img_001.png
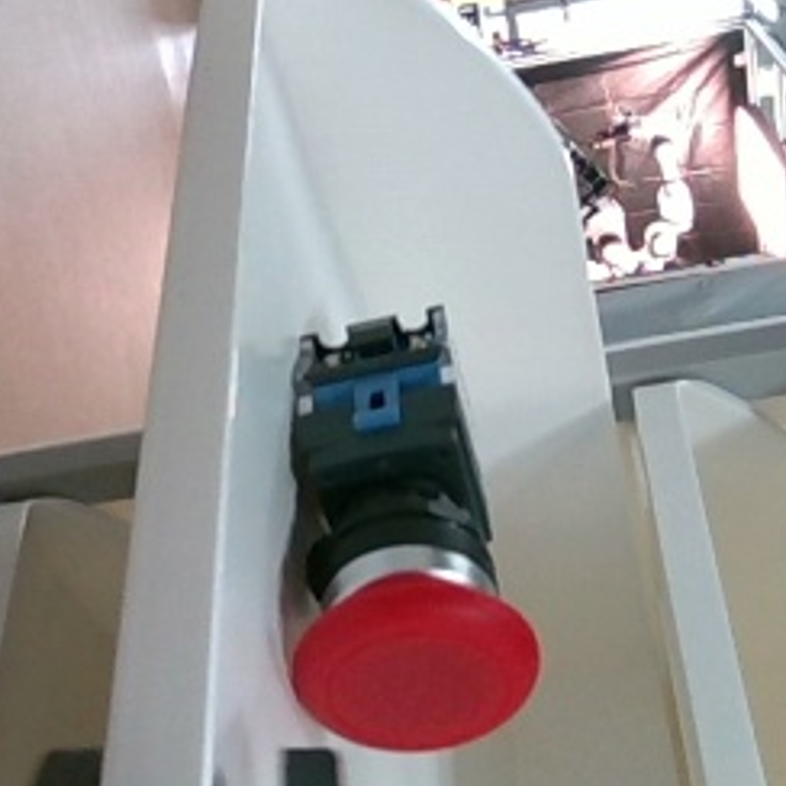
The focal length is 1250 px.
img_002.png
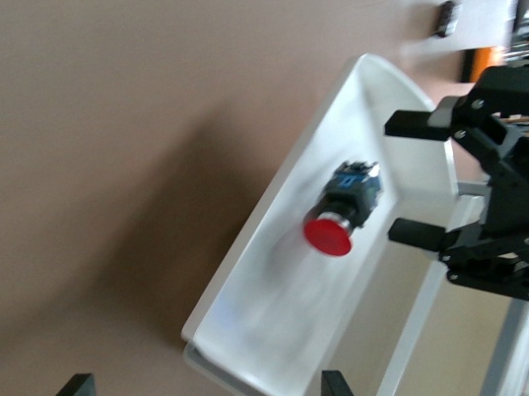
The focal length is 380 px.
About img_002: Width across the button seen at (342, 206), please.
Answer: 4.0 cm.
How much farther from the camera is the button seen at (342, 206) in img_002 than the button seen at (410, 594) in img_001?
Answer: 9.3 cm.
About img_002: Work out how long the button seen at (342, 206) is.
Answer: 8.5 cm.
